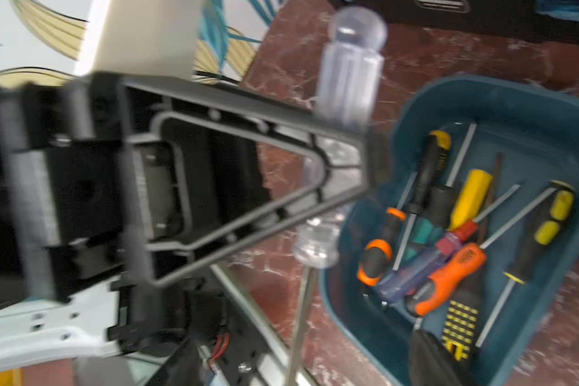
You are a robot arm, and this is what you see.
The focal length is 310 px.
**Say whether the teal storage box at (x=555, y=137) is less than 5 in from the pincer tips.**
No

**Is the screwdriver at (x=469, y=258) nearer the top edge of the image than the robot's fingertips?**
Yes

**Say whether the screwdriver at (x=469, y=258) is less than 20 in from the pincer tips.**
Yes

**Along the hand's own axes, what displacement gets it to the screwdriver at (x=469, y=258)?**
Right 5.5 in, down 3.6 in and forward 5.6 in

